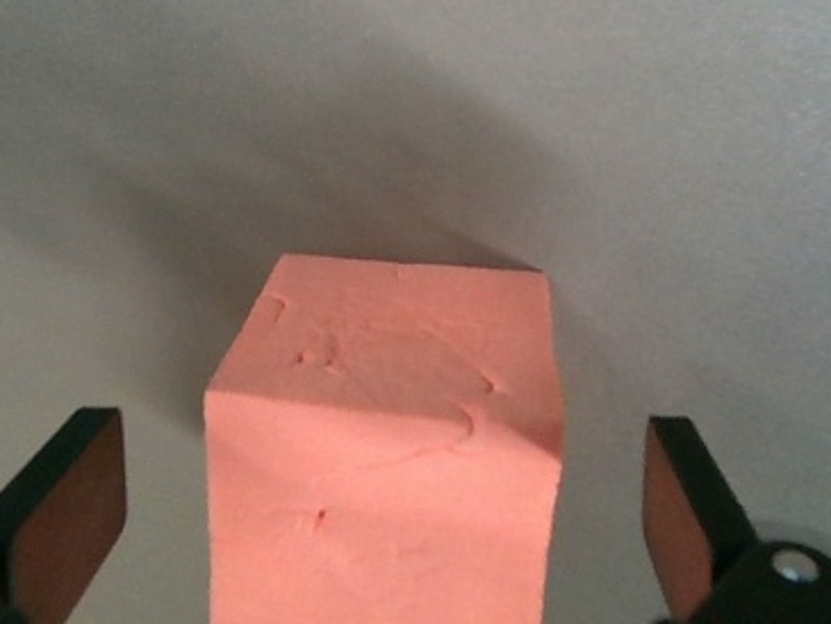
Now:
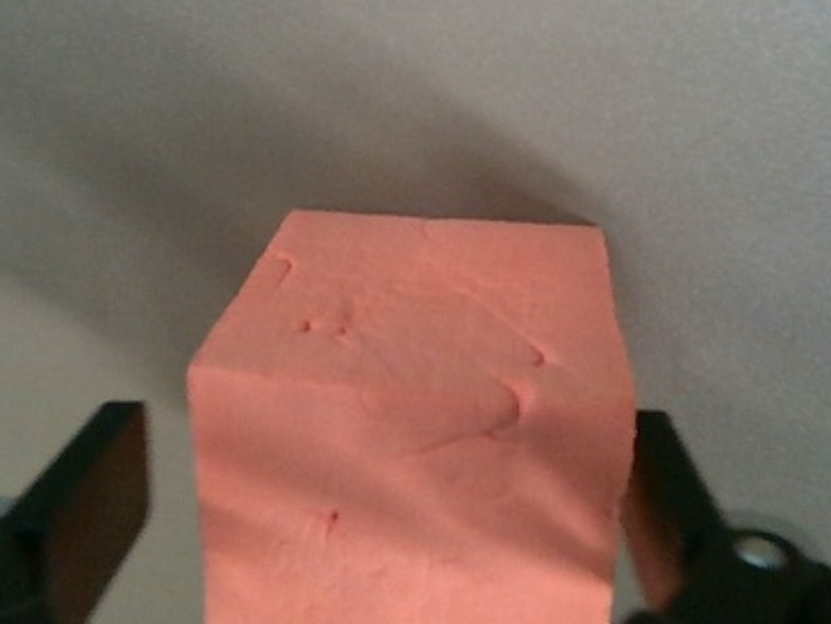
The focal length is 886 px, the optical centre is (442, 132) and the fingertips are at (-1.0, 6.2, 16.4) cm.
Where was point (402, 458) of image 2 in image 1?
[378, 468]
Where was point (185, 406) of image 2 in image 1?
[192, 417]
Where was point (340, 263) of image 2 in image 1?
[326, 302]
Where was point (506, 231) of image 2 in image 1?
[465, 275]
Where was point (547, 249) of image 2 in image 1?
[499, 291]
